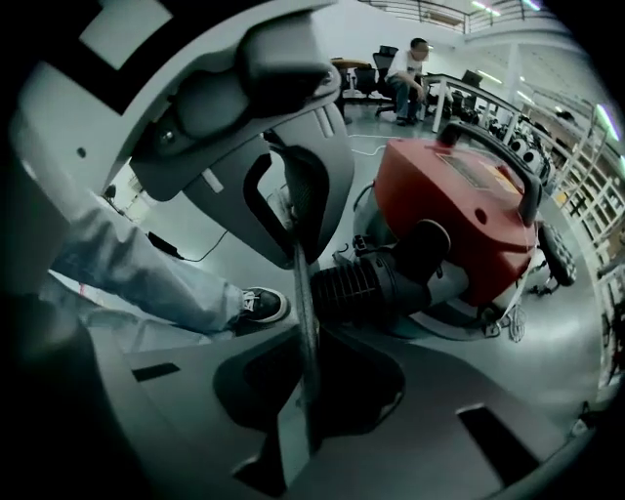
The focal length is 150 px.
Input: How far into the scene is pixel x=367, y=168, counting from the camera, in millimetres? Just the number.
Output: 742
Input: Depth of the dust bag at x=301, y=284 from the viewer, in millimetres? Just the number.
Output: 93
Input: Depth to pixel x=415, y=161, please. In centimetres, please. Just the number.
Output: 11.5
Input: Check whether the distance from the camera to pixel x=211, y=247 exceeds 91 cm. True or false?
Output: false
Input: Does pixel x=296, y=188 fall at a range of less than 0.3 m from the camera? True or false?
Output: true
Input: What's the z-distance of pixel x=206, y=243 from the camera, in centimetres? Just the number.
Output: 59.9
